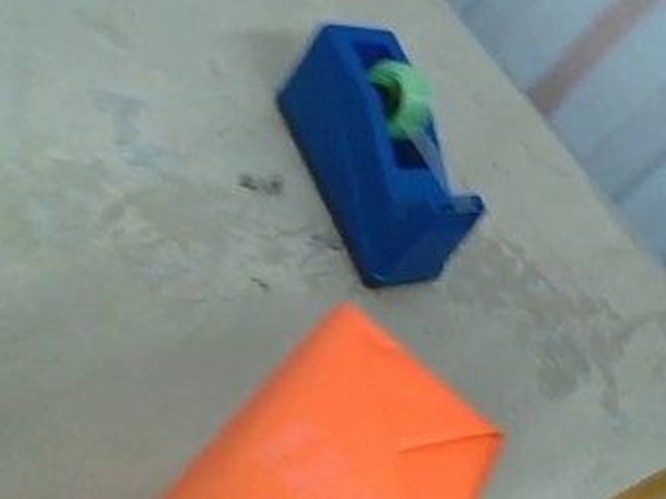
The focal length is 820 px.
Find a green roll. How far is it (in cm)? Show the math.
Position in the image: (403, 82)
Edges: (392, 61), (417, 132)
Apparent span = √((417 - 392)² + (132 - 61)²) = 75 px
Physical span ≈ 4.5 cm
Depth = focal length · physical span / apparent span = 820 · 4.5 / 75 = 49.2 cm
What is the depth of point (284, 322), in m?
0.441
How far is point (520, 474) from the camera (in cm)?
46.7
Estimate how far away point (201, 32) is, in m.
0.532
